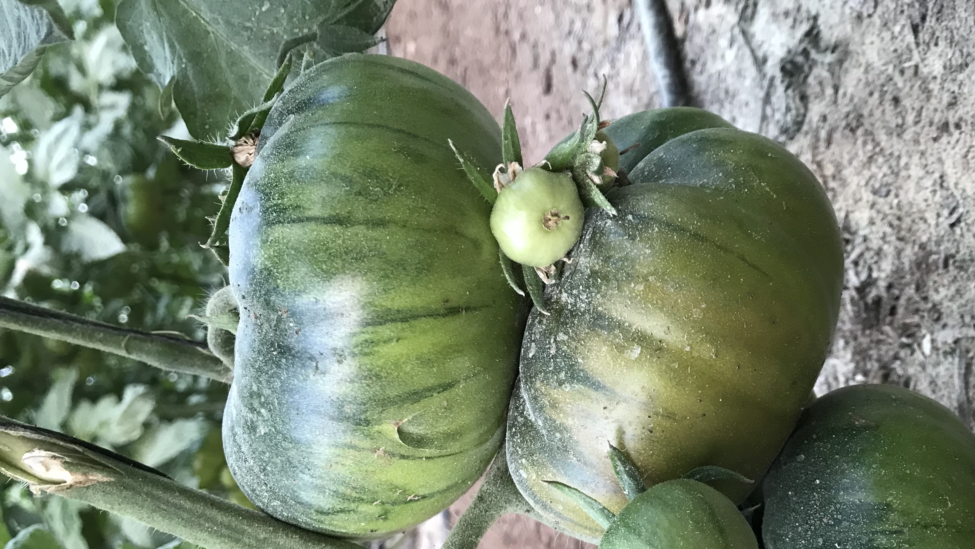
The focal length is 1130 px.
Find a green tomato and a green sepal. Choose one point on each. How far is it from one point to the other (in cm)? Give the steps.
Green tomato: pixel (367, 304), depth: about 22.1 cm
Green sepal: pixel (226, 216), depth: about 24.9 cm
Gap in the image plane: about 4.3 cm
Depth gap = 24.9 - 22.1 = 2.8 cm
Total distance = sqrt(gap in the image plane^2 + depth gap^2) = sqrt(4.3^2 + 2.8^2) = 5.1 cm
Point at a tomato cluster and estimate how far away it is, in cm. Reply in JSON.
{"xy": [614, 409], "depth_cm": 22.3}
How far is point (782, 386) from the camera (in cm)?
23.3
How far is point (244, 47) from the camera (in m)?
0.30
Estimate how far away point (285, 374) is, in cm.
23.0
